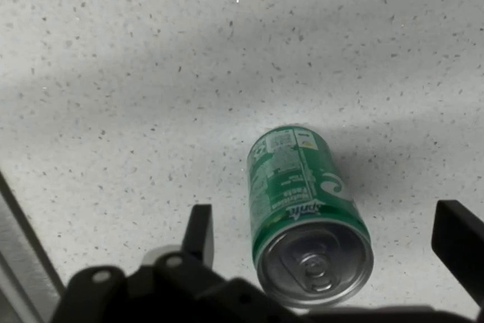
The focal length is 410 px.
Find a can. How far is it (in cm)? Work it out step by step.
Position in the image: (310, 235)
Endpoints: (251, 224), (356, 207)
Size in pixels = √((356 - 251)² + (224 - 207)²) = 106 px
True size ≈ 5.1 cm
Distance from the camera = focal length × true size / size in pixels = 410 × 5.1 / 106 = 19.7 cm
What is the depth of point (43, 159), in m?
0.267
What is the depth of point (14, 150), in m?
0.262
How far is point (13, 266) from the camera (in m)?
0.306
